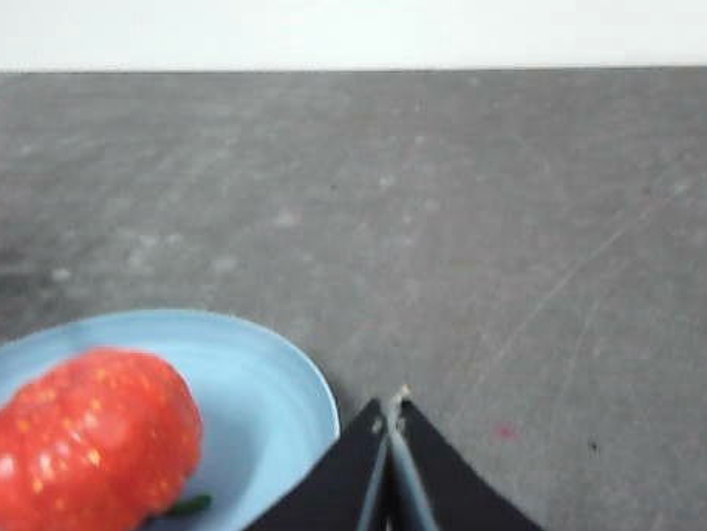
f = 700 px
The spot at pixel x=554, y=363 sits 33.7 centimeters from the camera.
Comparing how far the spot at pixel x=515, y=307 and the spot at pixel x=613, y=214 are from the camera, the farther is the spot at pixel x=613, y=214.
The z-distance from the camera to the spot at pixel x=186, y=251 is 46.0 centimeters.
The spot at pixel x=286, y=274 lies at roughly 42.6 centimeters from the camera.
The distance from the camera to the spot at pixel x=475, y=141 is 57.4 centimeters.
